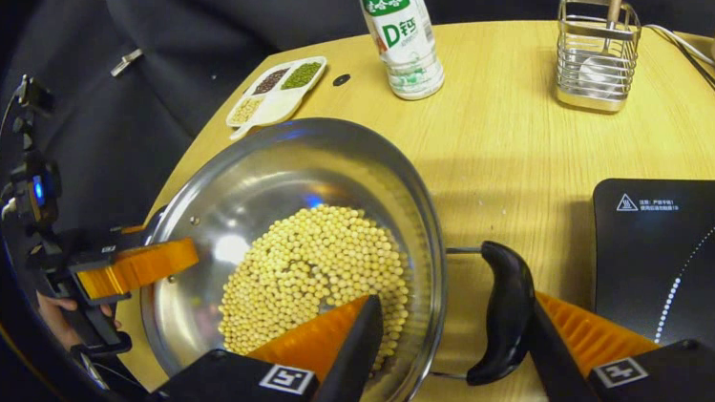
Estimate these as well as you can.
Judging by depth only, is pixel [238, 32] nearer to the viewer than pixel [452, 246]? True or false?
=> False.
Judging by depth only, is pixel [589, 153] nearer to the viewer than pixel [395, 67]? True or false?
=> True.
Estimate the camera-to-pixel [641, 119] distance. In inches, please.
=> 7.5
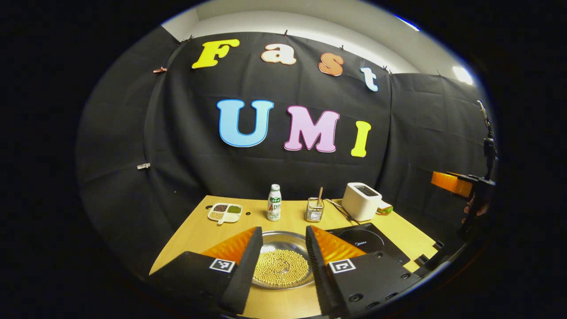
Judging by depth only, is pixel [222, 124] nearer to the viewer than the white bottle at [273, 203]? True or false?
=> False.
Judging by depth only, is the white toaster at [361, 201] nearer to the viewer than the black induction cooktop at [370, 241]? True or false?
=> False.
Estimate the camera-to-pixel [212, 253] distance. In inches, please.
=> 3.1
